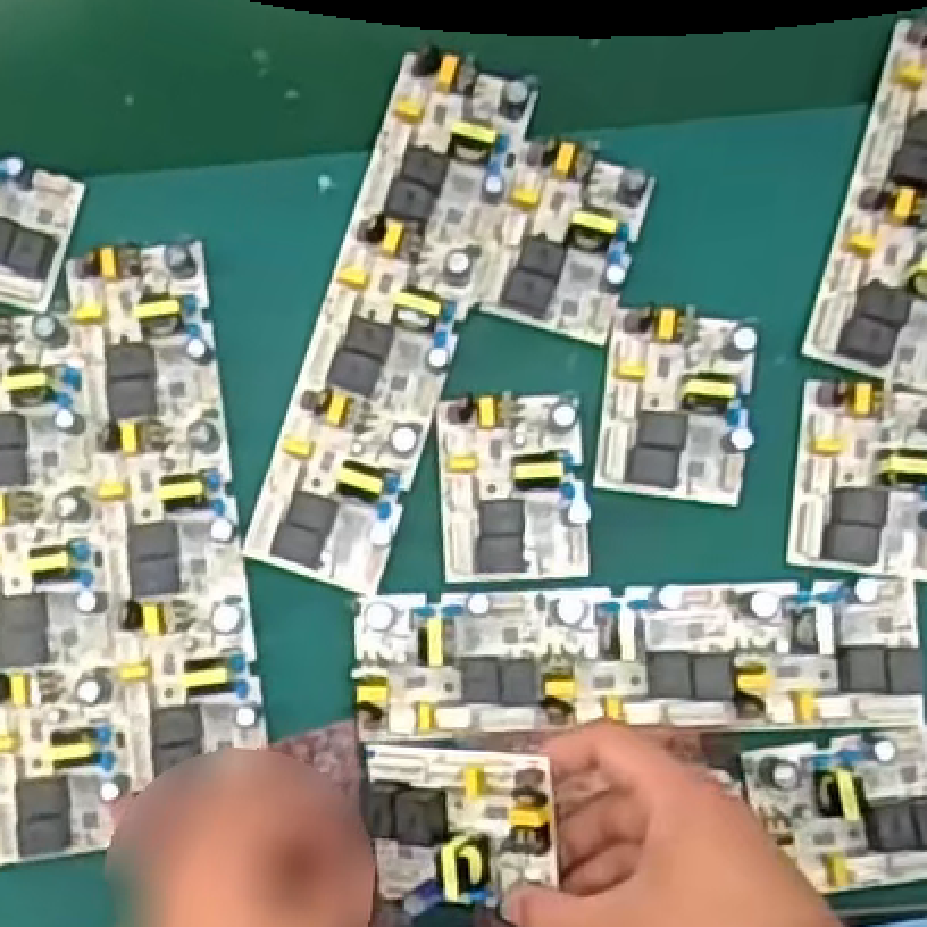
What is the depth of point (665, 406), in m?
0.573
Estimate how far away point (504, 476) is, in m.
0.576
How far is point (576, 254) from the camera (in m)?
0.583
